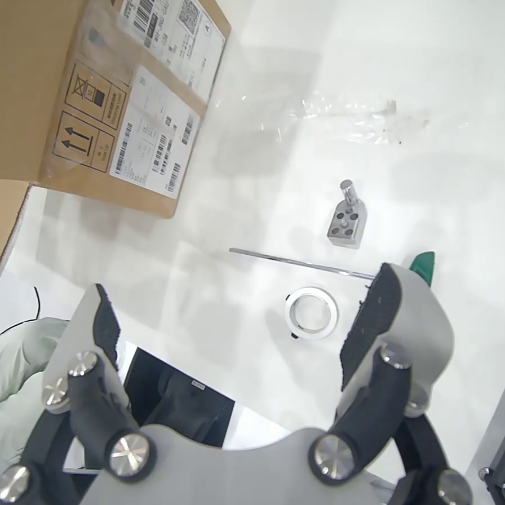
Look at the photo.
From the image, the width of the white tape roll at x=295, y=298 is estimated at 5 centimetres.
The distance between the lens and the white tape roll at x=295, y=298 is 26 centimetres.
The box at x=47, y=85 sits 17 centimetres from the camera.
